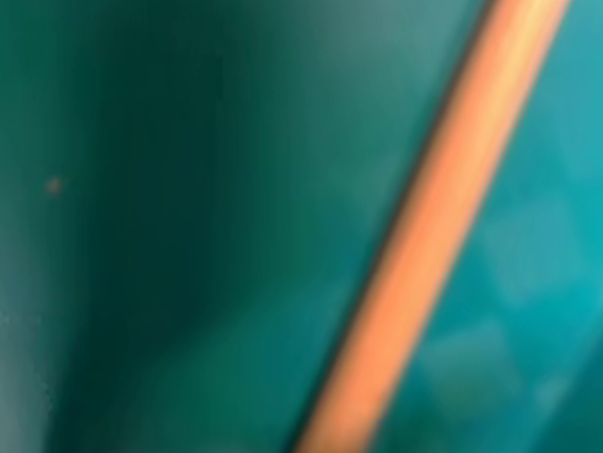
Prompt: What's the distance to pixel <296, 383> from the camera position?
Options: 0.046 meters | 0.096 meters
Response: 0.096 meters

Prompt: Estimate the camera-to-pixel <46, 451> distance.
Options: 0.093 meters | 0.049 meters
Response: 0.093 meters

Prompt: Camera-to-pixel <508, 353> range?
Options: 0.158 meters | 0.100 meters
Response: 0.100 meters

